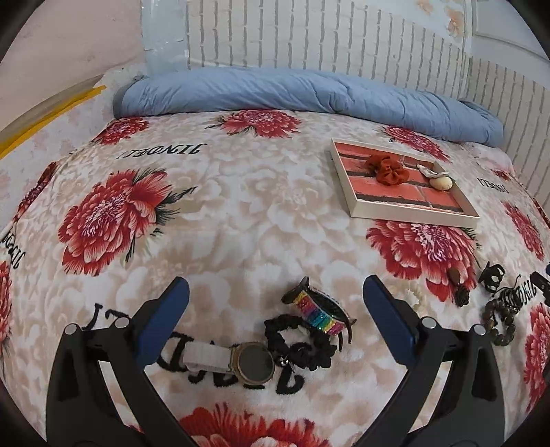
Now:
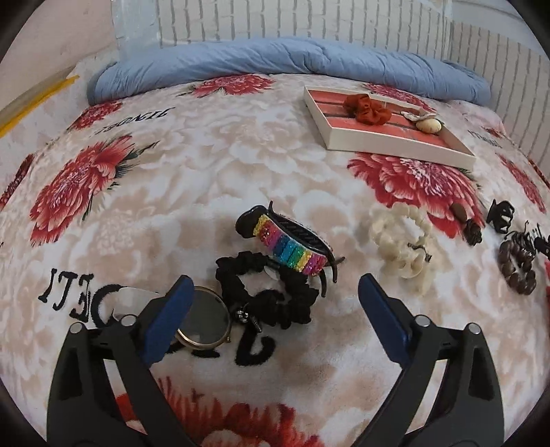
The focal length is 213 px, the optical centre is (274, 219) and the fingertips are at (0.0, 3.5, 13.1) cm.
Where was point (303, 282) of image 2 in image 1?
[327, 340]
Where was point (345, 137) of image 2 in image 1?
[367, 208]
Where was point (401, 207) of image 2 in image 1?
[405, 277]
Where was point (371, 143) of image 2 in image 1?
[388, 213]
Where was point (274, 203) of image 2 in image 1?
[309, 277]
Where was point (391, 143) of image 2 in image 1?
[405, 212]
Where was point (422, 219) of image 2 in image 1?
[419, 291]
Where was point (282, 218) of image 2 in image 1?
[315, 292]
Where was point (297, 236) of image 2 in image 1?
[325, 307]
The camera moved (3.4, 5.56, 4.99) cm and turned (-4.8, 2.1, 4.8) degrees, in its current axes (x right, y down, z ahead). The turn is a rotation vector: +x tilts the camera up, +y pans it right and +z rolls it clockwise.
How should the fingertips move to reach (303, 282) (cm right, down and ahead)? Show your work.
Same point in image 1: (327, 340)
Lens distortion: too large to triangulate
Depth ~ 14.3 cm
Right of the camera ~ 2.0 cm
Down from the camera ~ 4.4 cm
Offset = (right, down, depth) - fingertips = (2.0, 4.4, 14.3) - (0.0, 3.5, 13.1) = (2.0, 0.9, 1.2) cm
Between the fingers? maybe
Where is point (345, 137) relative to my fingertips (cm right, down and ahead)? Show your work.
Same point in image 1: (367, 208)
Lens distortion: too large to triangulate
Depth ~ 25.8 cm
Right of the camera ~ 9.4 cm
Down from the camera ~ -10.9 cm
Offset = (right, down, depth) - fingertips = (9.4, -10.9, 25.8) - (0.0, 3.5, 13.1) = (9.4, -14.4, 12.7) cm
Between the fingers? no
